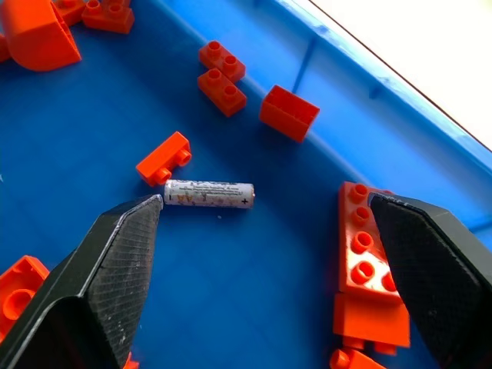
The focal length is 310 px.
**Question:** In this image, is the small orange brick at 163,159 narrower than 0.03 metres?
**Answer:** Yes

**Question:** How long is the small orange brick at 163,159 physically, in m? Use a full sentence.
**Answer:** At its longest, the small orange brick at 163,159 measures roughly 0.031 metres.

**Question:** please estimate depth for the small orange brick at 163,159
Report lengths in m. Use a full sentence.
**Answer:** The range from the camera to the small orange brick at 163,159 is 0.159 metres.

